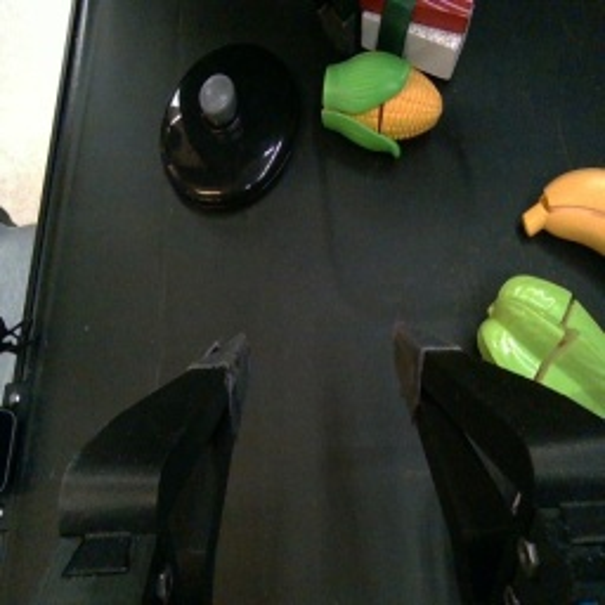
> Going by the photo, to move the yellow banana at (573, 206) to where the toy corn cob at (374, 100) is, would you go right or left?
left
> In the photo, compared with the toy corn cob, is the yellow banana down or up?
down
